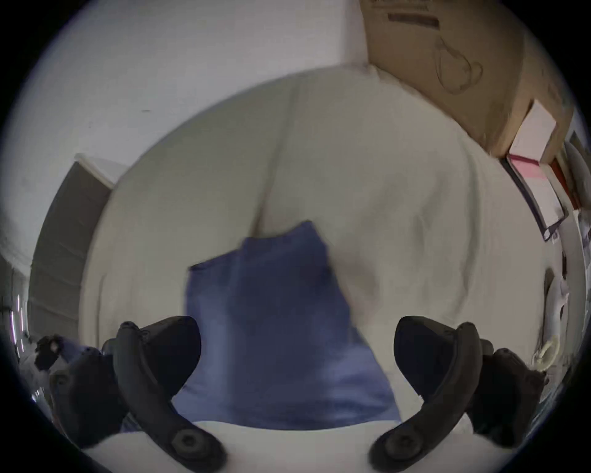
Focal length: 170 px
What depth would a depth sensor at the camera report for the spot at column 361, row 116? In centimeters, please. A rough figure will do. Reply in plain English. Close to 24 cm.
How far away from the viewer does the spot at column 166, row 200 sit? In centimeters, please. A rough figure will do. Reply in plain English. The camera is 28 cm from the spot at column 166, row 200.
How far is the spot at column 267, row 226 away from the spot at column 212, row 241? In centimeters, please. A rough figure will do. Reply in plain English. My estimate is 7 cm.
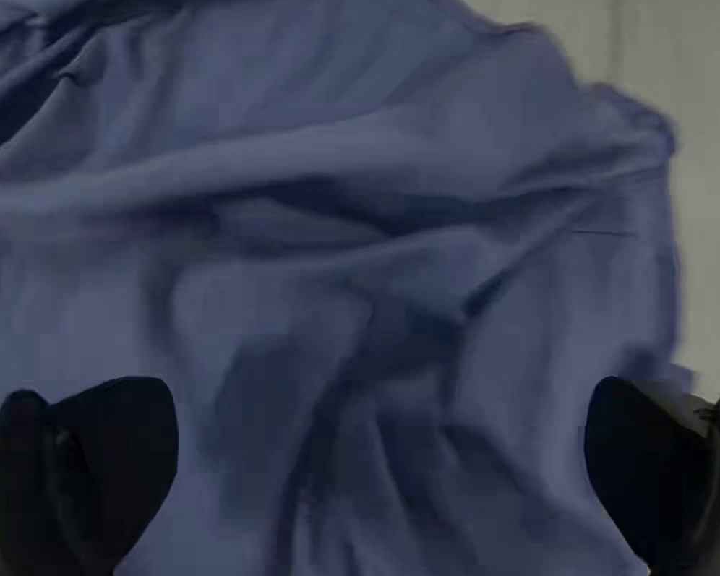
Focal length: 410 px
What depth would a depth sensor at the camera report for the spot at column 322, row 496? In centimeters, please. A rough figure will do. Reply in plain English. Close to 12 cm.
How far away from the viewer does the spot at column 256, row 278 sit? In centimeters, please. A rough figure will do. Reply in plain English. The camera is 13 cm from the spot at column 256, row 278.
How far is the spot at column 563, row 375 away from the spot at column 417, row 6? In centimeters, please. A rough figure will do. Reply in plain English. My estimate is 18 cm.
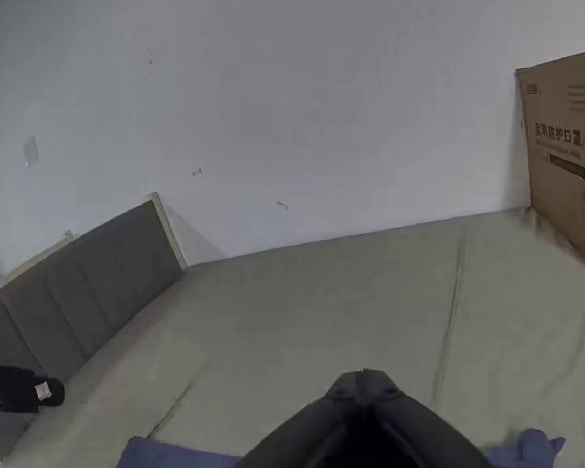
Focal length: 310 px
What depth would a depth sensor at the camera report for the spot at column 249, row 215? In centimeters, please. A rough figure will do. Reply in plain English. Close to 126 cm.
How far away from the viewer does the spot at column 354, row 306 sit? In centimeters, please. A rough figure will do. Reply in plain English. The camera is 69 cm from the spot at column 354, row 306.
How far is the spot at column 258, row 206 away from the spot at column 196, row 118? In centimeters, please. A rough figure will do. Reply in plain English. My estimate is 45 cm.
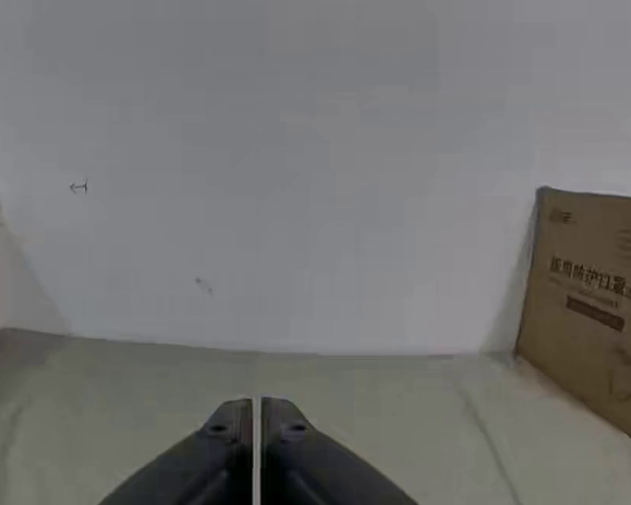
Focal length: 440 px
What depth would a depth sensor at the camera report for the spot at column 509, row 325? In centimeters, please. A rough figure will do. Reply in plain English. Close to 126 cm.
How far away from the viewer does the spot at column 429, row 54 sit? In centimeters, please. A rough figure will do. Reply in plain English. The camera is 107 cm from the spot at column 429, row 54.
How far is the spot at column 104, row 309 away from the spot at column 509, row 325? In centimeters, please. A rough figure will do. Reply in plain English. My estimate is 115 cm.
